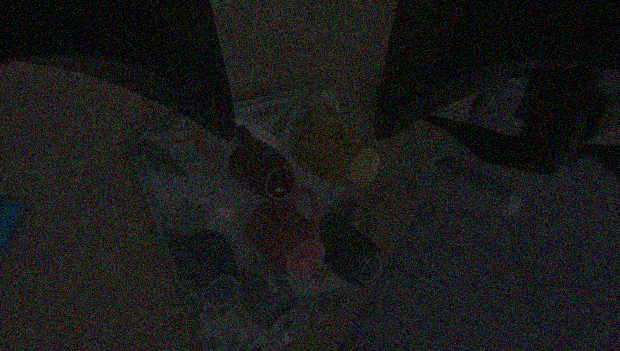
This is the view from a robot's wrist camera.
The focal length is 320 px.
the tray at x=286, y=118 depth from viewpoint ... 446 mm
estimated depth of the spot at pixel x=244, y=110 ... 410 mm
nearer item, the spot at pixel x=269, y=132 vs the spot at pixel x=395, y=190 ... the spot at pixel x=269, y=132
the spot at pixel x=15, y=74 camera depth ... 287 mm
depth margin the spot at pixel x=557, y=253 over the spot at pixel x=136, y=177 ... 172 mm
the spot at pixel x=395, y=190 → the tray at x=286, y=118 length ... 306 mm
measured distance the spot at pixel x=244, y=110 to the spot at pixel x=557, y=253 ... 578 mm
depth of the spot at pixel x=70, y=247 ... 357 mm
